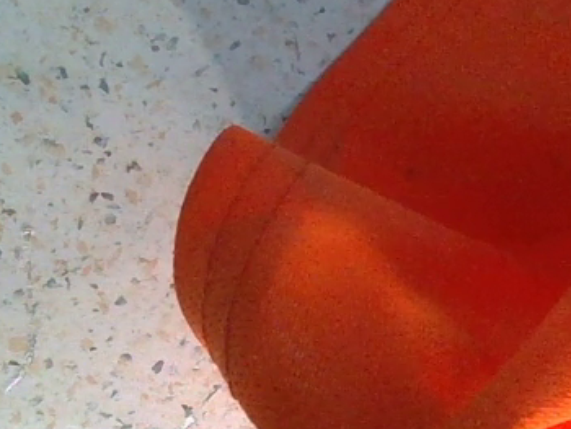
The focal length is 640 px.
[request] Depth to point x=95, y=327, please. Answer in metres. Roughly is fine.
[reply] 0.16 metres
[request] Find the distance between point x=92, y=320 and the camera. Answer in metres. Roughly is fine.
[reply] 0.16 metres
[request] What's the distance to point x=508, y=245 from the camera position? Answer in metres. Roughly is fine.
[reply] 0.19 metres
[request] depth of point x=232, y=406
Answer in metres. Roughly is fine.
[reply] 0.18 metres
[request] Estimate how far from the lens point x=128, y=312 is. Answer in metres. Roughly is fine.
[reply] 0.16 metres
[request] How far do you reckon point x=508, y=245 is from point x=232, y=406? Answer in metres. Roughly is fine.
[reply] 0.09 metres
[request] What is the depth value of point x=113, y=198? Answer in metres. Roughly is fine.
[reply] 0.16 metres
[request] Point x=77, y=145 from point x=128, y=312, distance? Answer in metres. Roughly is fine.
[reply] 0.04 metres
